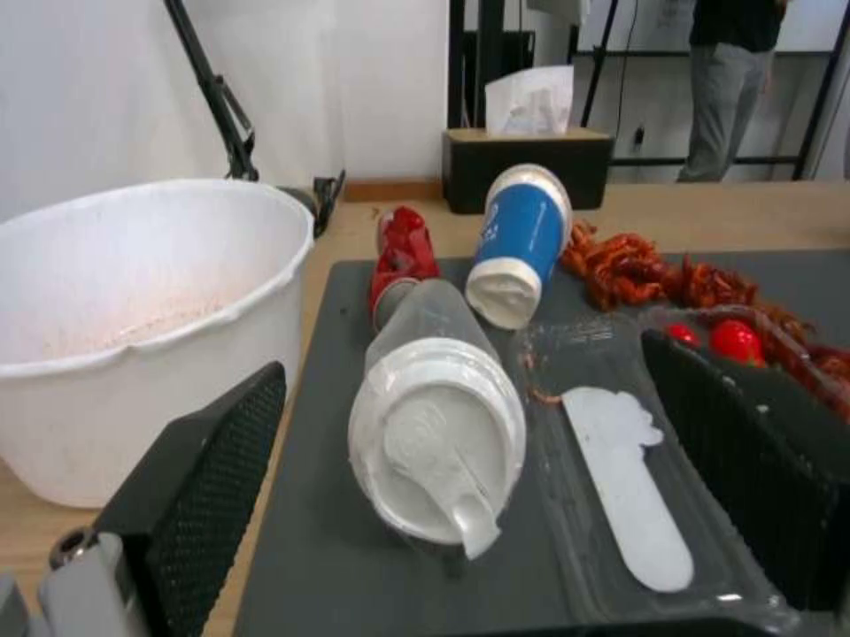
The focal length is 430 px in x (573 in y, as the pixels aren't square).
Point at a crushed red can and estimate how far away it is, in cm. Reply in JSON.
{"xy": [405, 250], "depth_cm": 40.3}
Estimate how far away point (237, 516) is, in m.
0.09
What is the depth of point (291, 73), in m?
0.64
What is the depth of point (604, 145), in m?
0.60
